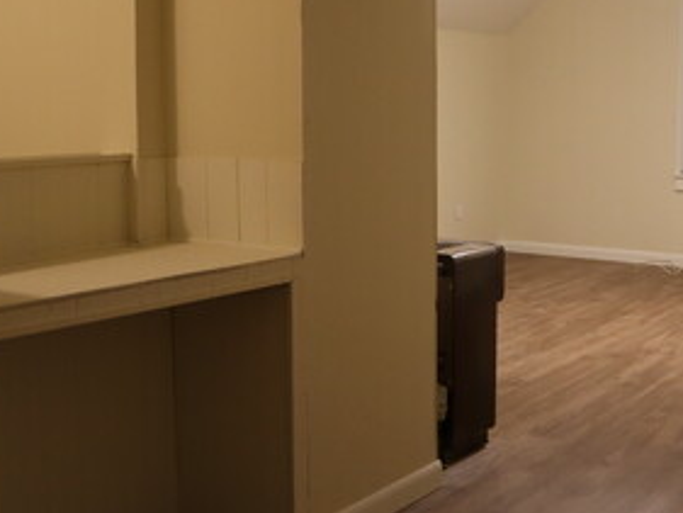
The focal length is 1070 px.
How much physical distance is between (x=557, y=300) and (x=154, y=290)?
4.56 m

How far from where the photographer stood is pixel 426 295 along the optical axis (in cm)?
344

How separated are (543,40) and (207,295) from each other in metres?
6.25

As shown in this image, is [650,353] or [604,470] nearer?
[604,470]

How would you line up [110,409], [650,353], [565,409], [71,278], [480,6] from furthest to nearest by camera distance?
[480,6] > [650,353] > [565,409] > [110,409] > [71,278]

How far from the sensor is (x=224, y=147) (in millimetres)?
3017

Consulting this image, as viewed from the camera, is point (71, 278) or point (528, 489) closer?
point (71, 278)

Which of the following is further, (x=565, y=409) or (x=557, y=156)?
(x=557, y=156)

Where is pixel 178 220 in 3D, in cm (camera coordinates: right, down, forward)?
(-47, -11, 315)

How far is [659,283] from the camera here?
7234 millimetres

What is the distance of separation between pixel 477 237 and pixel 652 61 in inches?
76.1

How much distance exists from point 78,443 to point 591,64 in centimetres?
612

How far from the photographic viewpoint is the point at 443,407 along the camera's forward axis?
3795 mm

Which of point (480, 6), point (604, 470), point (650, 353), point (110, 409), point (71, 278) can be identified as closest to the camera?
point (71, 278)

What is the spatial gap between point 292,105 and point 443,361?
130 centimetres

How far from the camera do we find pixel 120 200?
3078 millimetres

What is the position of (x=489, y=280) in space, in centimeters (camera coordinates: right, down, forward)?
(56, 9, 401)

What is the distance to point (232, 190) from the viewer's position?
303 centimetres

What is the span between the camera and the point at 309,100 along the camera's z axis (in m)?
2.89

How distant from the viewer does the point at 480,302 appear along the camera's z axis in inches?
155

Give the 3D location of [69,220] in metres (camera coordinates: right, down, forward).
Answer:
(-0.72, -0.10, 2.94)

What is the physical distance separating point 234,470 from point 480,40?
5.80 meters

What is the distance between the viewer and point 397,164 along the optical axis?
3244 mm
